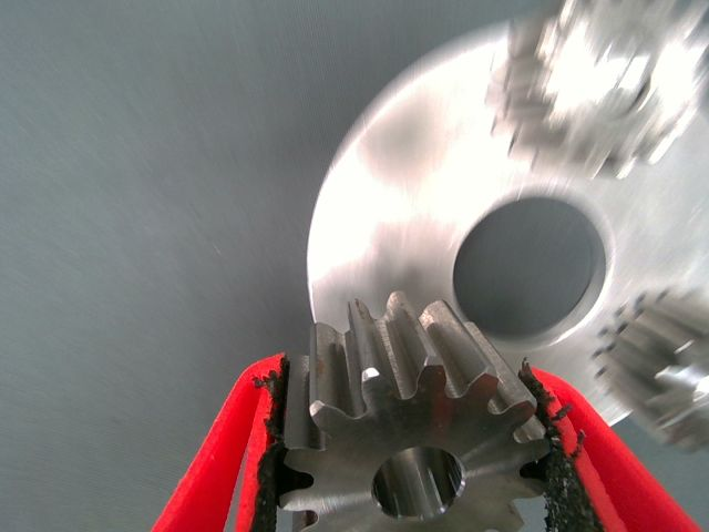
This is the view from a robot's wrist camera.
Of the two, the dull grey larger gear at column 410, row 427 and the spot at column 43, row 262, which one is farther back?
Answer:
The spot at column 43, row 262
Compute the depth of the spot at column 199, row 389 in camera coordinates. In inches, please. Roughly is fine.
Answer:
6 inches
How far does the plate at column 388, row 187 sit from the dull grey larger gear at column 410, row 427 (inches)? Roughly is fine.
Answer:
3 inches
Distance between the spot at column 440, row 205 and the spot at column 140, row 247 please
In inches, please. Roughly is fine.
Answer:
4 inches
